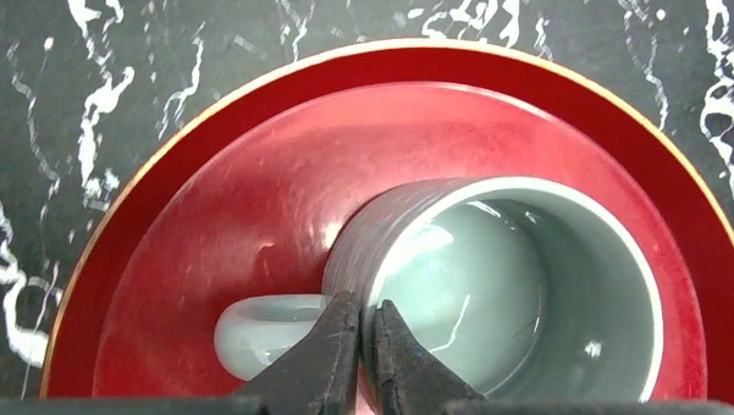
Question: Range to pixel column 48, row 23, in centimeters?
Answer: 21.8 cm, roughly.

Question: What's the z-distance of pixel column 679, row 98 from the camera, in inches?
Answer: Looks like 10.1 in.

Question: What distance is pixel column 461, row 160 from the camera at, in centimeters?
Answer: Roughly 23.6 cm.

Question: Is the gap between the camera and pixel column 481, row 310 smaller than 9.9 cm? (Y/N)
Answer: N

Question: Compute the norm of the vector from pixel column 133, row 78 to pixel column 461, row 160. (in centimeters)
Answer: Around 14.2 cm, point to point.

